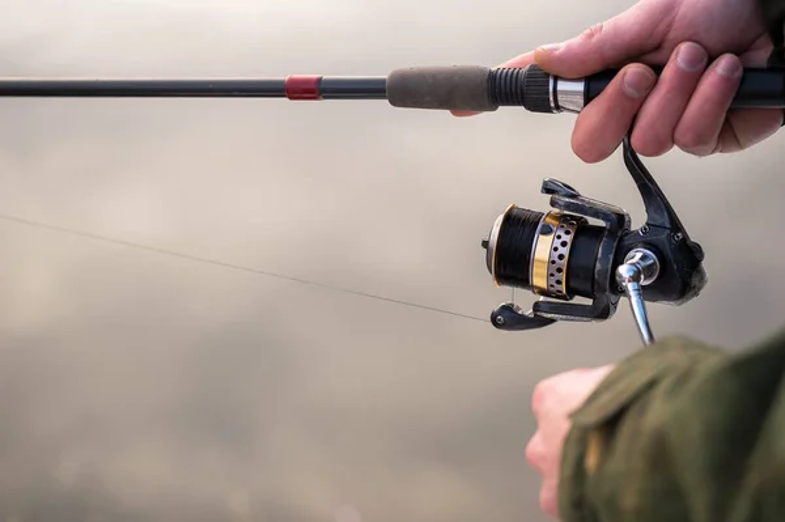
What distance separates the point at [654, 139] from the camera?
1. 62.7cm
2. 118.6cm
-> 1. 62.7cm
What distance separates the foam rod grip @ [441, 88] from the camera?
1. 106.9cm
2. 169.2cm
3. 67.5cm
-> 3. 67.5cm
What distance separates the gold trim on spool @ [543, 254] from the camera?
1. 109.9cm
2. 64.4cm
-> 2. 64.4cm
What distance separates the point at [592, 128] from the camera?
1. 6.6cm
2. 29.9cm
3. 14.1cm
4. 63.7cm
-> 4. 63.7cm
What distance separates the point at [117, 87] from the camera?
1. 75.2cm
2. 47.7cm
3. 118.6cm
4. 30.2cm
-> 1. 75.2cm
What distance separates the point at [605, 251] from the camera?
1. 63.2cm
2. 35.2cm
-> 1. 63.2cm
